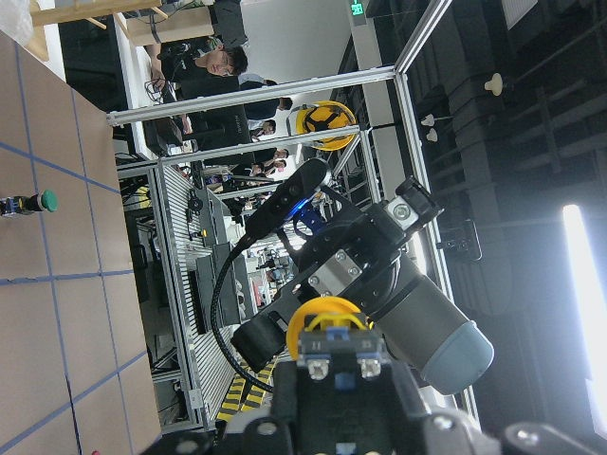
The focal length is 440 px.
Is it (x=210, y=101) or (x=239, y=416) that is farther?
(x=210, y=101)

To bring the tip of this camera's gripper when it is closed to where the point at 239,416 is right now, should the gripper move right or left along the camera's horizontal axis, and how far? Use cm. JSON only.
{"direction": "left", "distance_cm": 3.0}

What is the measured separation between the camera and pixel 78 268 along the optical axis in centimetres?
96.1

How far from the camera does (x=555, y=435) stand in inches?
3.91

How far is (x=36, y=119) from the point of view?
0.903m

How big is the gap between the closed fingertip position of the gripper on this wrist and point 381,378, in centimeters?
3.4

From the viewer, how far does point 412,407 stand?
0.112 m

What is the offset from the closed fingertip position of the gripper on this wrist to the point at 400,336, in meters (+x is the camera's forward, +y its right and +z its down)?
(0.219, 0.069, 0.035)

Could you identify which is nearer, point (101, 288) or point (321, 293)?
point (321, 293)

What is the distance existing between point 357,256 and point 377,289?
0.024 m

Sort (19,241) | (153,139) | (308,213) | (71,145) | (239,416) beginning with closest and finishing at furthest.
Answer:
1. (239,416)
2. (308,213)
3. (19,241)
4. (71,145)
5. (153,139)

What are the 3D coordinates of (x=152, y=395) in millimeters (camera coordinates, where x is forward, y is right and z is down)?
(1264, -442, 479)

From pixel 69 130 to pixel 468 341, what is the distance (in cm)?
102.6

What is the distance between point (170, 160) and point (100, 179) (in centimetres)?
71.8

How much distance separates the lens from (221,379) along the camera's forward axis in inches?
86.26

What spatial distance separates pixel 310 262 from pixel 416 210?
0.082 metres

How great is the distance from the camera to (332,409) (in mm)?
122

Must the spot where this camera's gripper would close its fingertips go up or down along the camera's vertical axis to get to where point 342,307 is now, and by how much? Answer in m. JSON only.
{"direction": "up", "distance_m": 0.024}

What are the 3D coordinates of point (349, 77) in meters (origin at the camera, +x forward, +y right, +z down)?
(1.337, 0.132, -0.462)

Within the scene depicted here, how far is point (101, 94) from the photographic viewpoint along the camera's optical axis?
6.328 ft

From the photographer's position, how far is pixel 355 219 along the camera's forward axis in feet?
0.998

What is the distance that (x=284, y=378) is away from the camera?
5.22 inches

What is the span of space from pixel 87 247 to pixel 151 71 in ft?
5.027

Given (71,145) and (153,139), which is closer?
(71,145)

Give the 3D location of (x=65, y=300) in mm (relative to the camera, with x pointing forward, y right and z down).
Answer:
(885, -484, 143)

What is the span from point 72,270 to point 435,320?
82.6 cm

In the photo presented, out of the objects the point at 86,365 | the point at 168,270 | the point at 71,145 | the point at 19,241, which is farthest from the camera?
the point at 168,270
